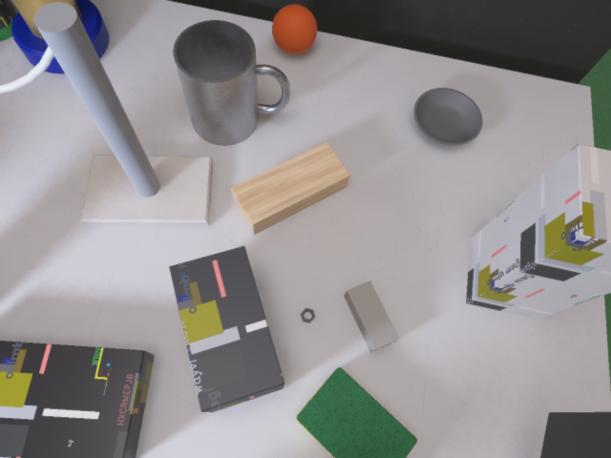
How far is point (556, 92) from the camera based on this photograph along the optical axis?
586 millimetres

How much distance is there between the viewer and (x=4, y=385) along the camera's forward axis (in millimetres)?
374

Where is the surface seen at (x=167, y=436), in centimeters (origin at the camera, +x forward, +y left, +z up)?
(40.1, 12.4, -18.6)

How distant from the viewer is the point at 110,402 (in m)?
0.374

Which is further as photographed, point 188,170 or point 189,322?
point 188,170

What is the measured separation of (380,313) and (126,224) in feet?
0.909

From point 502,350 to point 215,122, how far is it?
38.0 cm

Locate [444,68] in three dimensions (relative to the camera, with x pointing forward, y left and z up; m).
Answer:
(0.589, -0.183, 0.212)

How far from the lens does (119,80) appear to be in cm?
54.7

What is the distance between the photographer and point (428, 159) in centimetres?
53.2

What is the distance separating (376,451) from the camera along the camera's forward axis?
1.261ft

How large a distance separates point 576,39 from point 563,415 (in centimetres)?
48.7

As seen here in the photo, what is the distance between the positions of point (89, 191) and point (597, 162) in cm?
46.0

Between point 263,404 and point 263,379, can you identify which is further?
point 263,404

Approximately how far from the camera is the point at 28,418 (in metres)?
0.366

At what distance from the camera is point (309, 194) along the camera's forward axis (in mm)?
471
